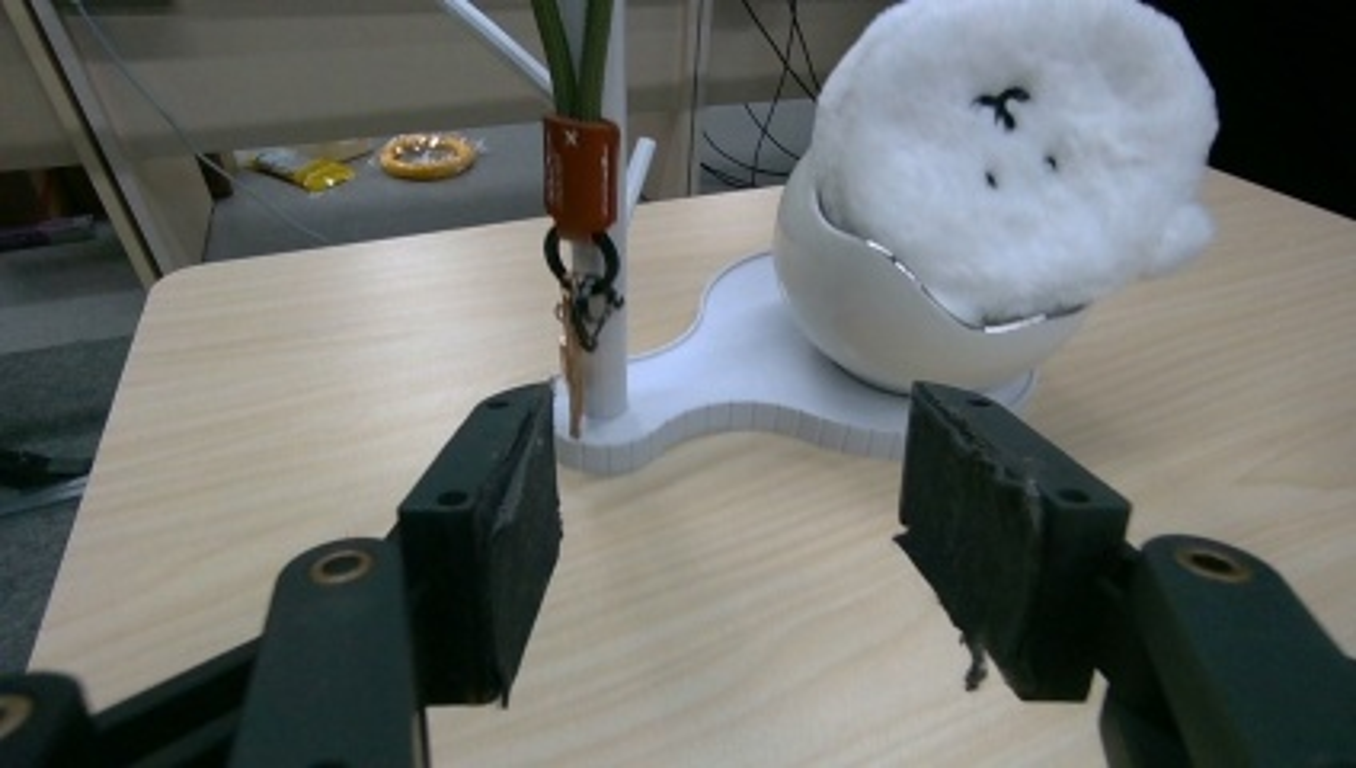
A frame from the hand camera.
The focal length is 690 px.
What would you say the width of the orange tag at <580, 142> is?
(A) 0.021 m
(B) 0.091 m
(C) 0.010 m
(D) 0.044 m
Answer:
(A) 0.021 m
Tell me how long the orange tag at <580, 142> is, end to end.
(A) 0.017 m
(B) 0.034 m
Answer:
(B) 0.034 m
